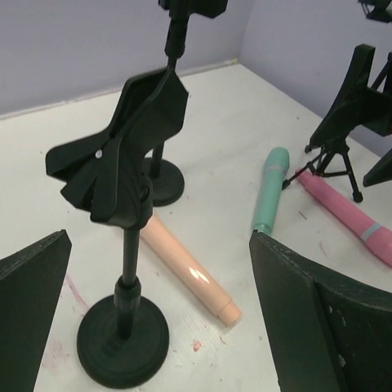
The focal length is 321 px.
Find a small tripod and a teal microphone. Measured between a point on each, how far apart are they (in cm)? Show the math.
Small tripod: pixel (335, 149), depth ≈ 57.2 cm
Teal microphone: pixel (270, 188), depth ≈ 55.9 cm
Offset in the image plane ≈ 14.0 cm
Depth offset = 57.2 - 55.9 = 1.3 cm
Distance = sqrt(offset in the image plane^2 + depth offset^2) = sqrt(14.0^2 + 1.3^2) = 14.1 cm
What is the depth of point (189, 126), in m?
0.699
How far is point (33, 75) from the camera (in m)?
0.629
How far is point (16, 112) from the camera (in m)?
0.645
